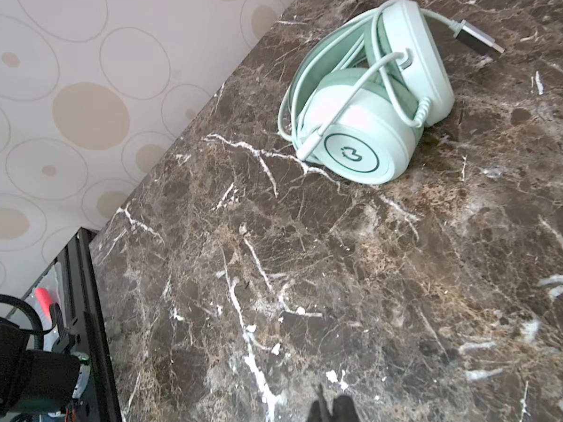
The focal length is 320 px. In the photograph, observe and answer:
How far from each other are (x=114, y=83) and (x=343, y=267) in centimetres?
51.8

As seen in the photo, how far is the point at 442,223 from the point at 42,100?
2.013 ft

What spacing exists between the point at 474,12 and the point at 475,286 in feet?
0.957

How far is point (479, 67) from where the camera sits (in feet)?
0.967

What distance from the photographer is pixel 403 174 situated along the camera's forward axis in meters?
0.292

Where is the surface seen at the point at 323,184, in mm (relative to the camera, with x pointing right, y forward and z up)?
(48, 349, 27)

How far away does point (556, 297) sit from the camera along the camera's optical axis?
177 millimetres

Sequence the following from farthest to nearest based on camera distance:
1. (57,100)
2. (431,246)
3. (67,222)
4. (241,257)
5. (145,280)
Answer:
(67,222) > (57,100) > (145,280) > (241,257) > (431,246)

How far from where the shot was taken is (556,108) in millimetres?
232

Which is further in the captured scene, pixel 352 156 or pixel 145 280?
pixel 145 280

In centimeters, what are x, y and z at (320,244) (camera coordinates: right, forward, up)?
(4.0, 31.4, -3.2)

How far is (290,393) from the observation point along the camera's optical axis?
26.1cm

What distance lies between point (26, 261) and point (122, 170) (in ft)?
0.744

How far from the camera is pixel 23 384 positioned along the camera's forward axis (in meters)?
0.376

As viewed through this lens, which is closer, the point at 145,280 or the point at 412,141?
the point at 412,141

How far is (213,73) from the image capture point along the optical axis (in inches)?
26.04

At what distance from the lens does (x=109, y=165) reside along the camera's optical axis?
0.650 m

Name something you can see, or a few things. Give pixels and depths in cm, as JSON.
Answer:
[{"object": "mint green headphones", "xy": [370, 116], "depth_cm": 23.1}]
